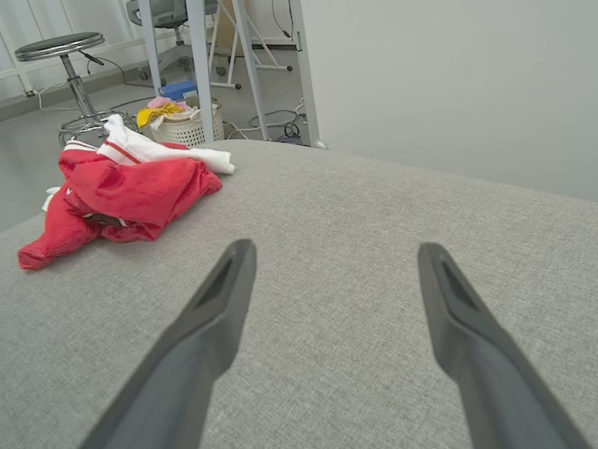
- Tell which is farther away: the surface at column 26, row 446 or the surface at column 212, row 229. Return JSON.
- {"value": "surface at column 212, row 229"}
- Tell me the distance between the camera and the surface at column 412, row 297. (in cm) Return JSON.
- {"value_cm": 25.5}
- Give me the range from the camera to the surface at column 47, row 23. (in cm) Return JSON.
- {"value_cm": 262.6}
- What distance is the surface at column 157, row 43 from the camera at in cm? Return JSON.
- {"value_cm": 297.0}
